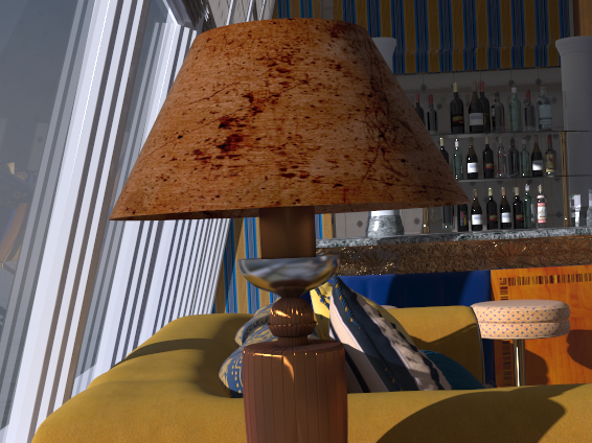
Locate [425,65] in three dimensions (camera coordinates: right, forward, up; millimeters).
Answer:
(1474, 10730, 1787)

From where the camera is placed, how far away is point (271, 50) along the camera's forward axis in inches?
40.8

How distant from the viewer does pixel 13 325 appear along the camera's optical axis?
19.7 metres

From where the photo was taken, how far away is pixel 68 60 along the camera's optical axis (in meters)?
20.7

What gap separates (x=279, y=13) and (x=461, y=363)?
8.47 m

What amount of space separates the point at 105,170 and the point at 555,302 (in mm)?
1790

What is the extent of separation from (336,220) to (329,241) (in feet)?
21.9

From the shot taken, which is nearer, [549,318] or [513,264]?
[549,318]

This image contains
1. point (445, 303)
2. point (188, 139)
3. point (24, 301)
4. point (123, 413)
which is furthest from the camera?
point (24, 301)

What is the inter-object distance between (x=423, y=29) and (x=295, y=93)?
32.7 ft

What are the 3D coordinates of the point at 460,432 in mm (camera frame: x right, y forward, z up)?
(234, 1319, -300)

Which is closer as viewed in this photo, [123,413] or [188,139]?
[188,139]

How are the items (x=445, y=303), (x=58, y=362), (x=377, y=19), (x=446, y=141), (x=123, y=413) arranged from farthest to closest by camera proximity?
(x=377, y=19), (x=446, y=141), (x=445, y=303), (x=58, y=362), (x=123, y=413)

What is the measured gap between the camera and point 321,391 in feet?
3.62

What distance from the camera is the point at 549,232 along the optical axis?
13.3 ft

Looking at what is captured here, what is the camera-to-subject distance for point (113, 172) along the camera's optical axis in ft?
10.5

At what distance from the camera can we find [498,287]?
4098 mm

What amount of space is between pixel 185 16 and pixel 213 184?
12.3 ft

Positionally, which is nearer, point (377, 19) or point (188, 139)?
point (188, 139)

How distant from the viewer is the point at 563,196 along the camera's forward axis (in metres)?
5.52

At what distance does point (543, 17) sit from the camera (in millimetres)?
10673

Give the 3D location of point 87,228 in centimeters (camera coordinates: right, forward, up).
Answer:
(-72, 317, -2)

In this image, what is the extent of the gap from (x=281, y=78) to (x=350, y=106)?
81 mm
